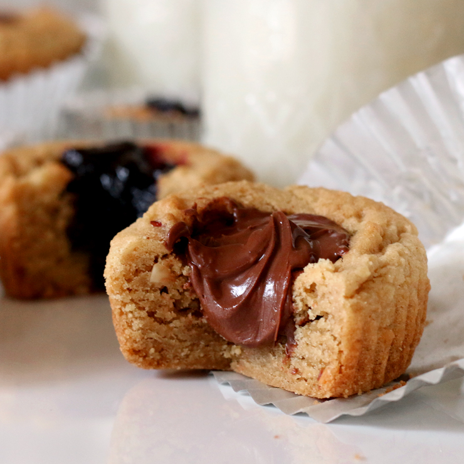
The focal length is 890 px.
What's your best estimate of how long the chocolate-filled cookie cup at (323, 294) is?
2 inches
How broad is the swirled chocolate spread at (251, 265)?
1 inch
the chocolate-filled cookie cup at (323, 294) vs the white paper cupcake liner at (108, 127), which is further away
the white paper cupcake liner
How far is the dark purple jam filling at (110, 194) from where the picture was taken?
8 inches
